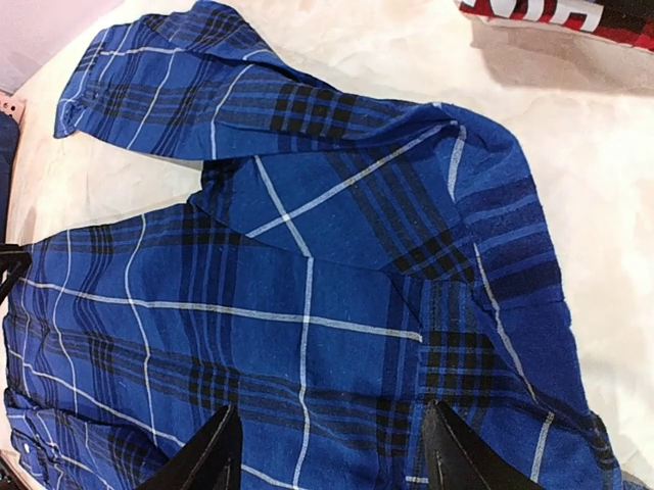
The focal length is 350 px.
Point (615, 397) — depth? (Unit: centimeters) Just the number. 12.3
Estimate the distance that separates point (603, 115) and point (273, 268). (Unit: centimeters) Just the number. 20.2
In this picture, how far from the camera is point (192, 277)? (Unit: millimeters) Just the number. 197
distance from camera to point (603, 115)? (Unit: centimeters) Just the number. 13.9
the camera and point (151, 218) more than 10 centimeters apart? yes
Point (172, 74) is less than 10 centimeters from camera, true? no
